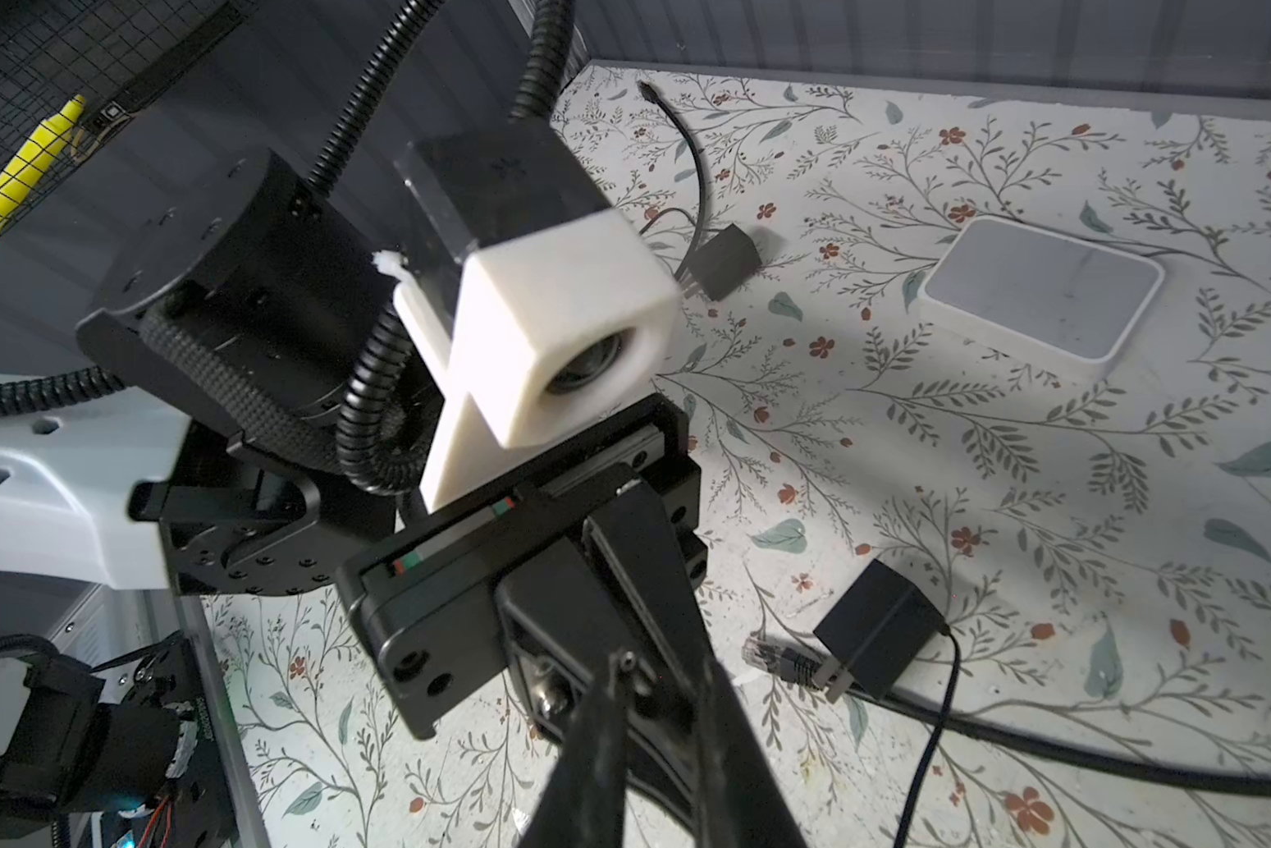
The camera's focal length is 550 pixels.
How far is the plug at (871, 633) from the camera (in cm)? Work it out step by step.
Real size ≈ 6.8 cm
Opposite edges: (817, 687), (918, 589)
Apparent size = √((918 - 817)² + (687 - 589)²) = 141 px
Depth = focal length · real size / apparent size = 550 · 6.8 / 141 = 26.5 cm
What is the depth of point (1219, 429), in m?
0.267
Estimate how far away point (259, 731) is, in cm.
41.8
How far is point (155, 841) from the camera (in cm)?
38.9
